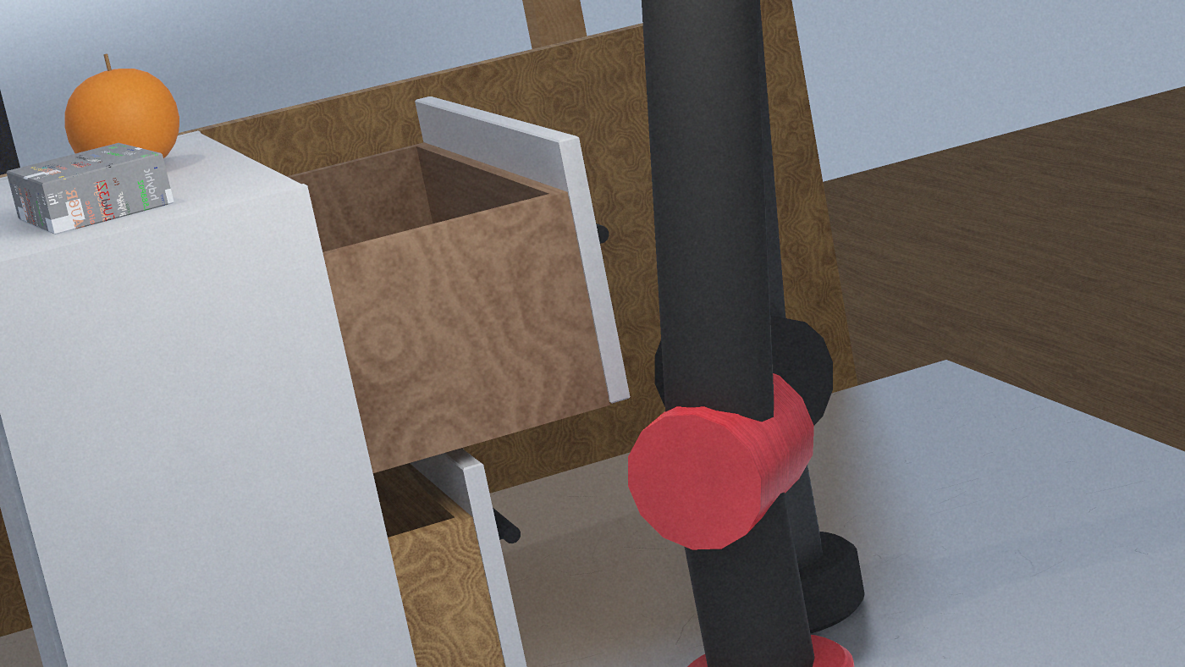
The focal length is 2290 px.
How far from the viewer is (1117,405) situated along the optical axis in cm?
405.2

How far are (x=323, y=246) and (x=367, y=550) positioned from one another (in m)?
0.34

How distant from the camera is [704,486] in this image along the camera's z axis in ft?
3.91

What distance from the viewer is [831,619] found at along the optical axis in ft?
4.53

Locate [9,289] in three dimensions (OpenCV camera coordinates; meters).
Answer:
(-0.296, -0.022, 1.166)

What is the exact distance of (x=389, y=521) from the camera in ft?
4.87

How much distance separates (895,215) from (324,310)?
4.74 m

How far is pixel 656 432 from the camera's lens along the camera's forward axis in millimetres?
1193

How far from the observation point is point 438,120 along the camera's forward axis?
150.3 centimetres

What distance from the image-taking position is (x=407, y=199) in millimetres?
1548

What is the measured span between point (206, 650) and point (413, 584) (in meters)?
0.12

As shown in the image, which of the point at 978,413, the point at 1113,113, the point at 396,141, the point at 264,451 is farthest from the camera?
the point at 1113,113

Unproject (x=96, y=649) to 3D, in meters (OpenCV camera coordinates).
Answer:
(-0.262, 0.167, 1.213)

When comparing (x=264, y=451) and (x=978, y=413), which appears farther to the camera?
(x=978, y=413)

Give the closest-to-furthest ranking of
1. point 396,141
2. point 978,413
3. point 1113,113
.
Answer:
point 978,413, point 396,141, point 1113,113

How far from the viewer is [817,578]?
1376mm

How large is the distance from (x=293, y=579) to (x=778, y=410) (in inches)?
10.93

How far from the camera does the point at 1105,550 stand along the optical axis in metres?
1.42

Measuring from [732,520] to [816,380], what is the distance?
0.653 feet

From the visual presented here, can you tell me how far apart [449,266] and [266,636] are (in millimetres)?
225

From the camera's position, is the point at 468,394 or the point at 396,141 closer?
the point at 468,394

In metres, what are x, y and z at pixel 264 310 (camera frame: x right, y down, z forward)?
(-0.173, -0.012, 1.212)
